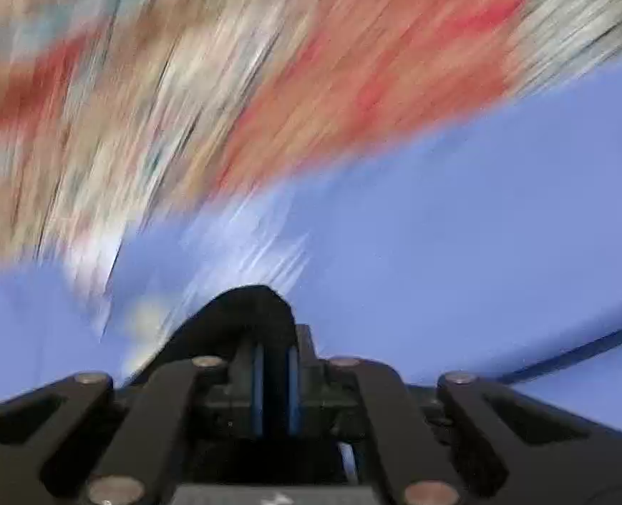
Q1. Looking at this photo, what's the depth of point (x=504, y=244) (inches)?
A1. Roughly 11.8 inches.

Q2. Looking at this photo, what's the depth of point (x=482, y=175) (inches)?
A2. Roughly 12.6 inches.

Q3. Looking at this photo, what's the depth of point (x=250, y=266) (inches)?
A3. Roughly 14.2 inches.

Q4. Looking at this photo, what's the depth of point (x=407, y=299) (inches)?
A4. Roughly 12.3 inches.

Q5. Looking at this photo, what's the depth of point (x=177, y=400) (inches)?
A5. Roughly 3.2 inches.

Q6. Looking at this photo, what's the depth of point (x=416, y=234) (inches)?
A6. Roughly 12.7 inches.

